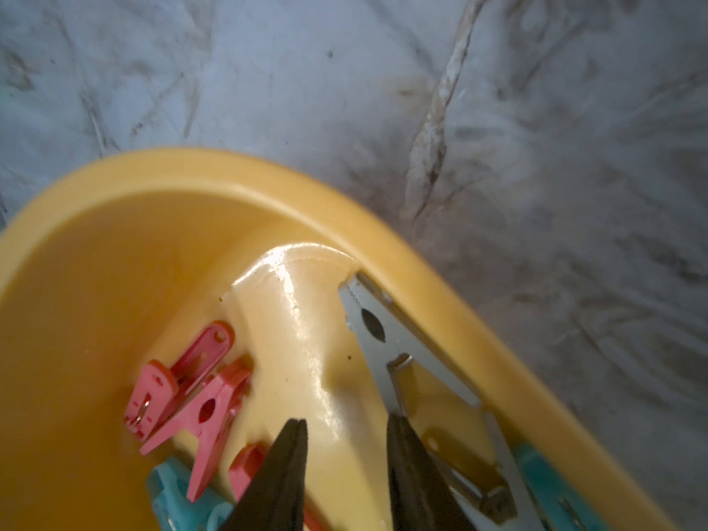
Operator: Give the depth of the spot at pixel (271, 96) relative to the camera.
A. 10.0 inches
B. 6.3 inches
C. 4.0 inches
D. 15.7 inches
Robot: C.
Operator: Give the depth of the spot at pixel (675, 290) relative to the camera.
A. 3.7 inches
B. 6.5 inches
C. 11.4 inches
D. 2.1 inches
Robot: A.
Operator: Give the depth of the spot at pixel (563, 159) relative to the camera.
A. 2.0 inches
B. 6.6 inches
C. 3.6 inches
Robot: C.
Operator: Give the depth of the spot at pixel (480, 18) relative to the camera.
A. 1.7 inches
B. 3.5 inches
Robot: B.
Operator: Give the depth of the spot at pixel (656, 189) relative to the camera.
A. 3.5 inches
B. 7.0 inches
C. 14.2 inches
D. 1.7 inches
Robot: A.
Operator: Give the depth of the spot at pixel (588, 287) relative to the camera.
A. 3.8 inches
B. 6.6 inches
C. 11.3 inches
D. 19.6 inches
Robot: A.
